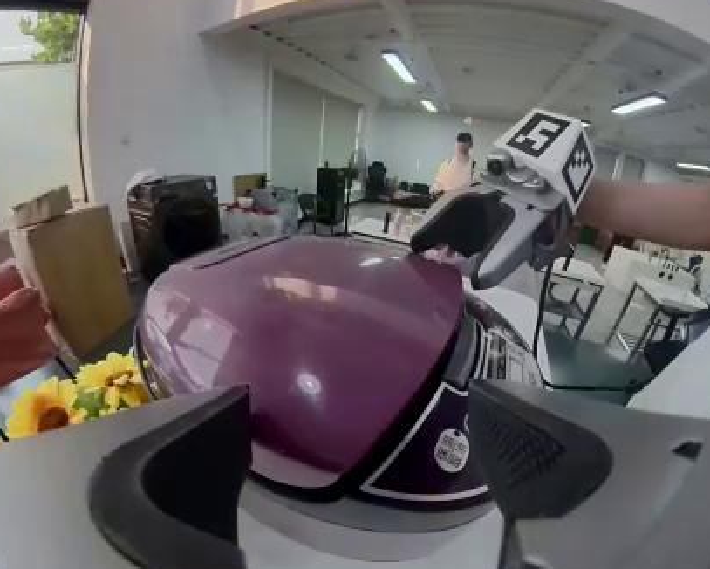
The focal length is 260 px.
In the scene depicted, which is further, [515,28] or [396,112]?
[396,112]

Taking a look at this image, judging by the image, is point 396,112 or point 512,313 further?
point 396,112

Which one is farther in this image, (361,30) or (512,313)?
(361,30)

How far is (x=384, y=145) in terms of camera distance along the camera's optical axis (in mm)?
5336

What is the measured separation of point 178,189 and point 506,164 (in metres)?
2.169

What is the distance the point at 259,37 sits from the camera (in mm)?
2491

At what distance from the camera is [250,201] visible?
2.744 meters

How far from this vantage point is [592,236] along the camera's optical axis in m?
4.616

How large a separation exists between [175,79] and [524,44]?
3785 millimetres

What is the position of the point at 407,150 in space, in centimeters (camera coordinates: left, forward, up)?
(-113.9, 524.1, 290.8)

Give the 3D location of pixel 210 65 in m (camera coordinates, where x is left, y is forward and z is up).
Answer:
(1.653, 2.155, 2.398)

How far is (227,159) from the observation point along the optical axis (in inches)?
116.06

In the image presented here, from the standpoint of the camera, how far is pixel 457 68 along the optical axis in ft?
10.196

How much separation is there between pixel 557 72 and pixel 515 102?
190.2 centimetres

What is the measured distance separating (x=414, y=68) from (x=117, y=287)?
465.7 centimetres

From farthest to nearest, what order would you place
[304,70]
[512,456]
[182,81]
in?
[304,70]
[182,81]
[512,456]

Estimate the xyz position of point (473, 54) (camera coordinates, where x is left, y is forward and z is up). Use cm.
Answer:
(-155.8, 252.6, 298.6)

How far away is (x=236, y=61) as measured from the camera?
2.417 metres

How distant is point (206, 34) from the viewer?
1.889 m

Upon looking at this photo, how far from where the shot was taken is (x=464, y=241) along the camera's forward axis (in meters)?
0.291

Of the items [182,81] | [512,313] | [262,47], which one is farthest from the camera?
[262,47]

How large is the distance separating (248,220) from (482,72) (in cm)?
400.0

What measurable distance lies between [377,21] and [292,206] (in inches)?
103.69
